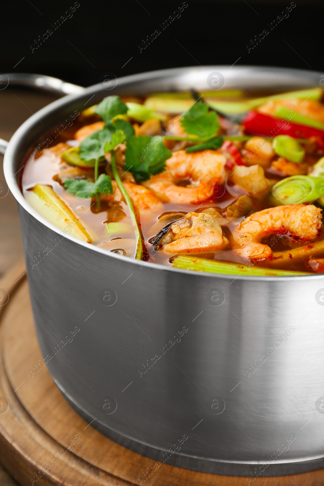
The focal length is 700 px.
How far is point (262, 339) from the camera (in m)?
0.26
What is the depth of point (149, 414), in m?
0.28
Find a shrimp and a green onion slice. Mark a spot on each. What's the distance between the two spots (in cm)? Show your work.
Shrimp: pixel (190, 173), depth: about 34.9 cm
Green onion slice: pixel (288, 148), depth: about 36.7 cm
Gap in the image plane: about 5.4 cm
Depth gap = 36.7 - 34.9 = 1.8 cm
Total distance = sqrt(gap in the image plane^2 + depth gap^2) = sqrt(5.4^2 + 1.8^2) = 5.7 cm
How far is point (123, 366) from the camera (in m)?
0.28
